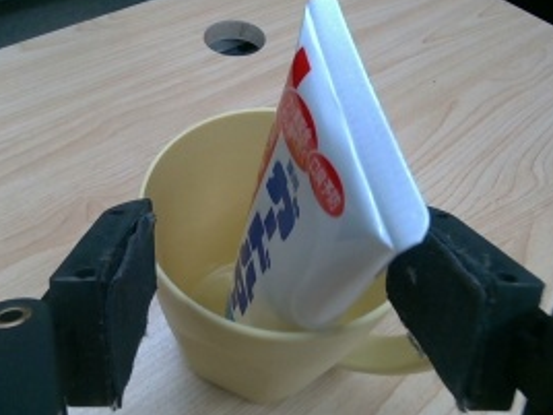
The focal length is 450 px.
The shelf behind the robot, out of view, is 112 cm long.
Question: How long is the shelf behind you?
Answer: 112 cm long.

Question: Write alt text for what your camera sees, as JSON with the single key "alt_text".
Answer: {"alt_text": "A white tube with blue lettering and red labels leaning in a pale yellow mug on a wooden table, between two black gripper fingers."}

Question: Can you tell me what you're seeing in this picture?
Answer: I see a white tube with blue and red printing standing in a pale yellow mug on a light wood-grain table, with my black gripper fingers on either side.

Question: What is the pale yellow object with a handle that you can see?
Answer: It is a mug.

Question: Distance of the white toothpaste tube at (x=327, y=178) relative to pixel (x=442, y=296)? Answer in centimetres.
Answer: 2.9 cm.

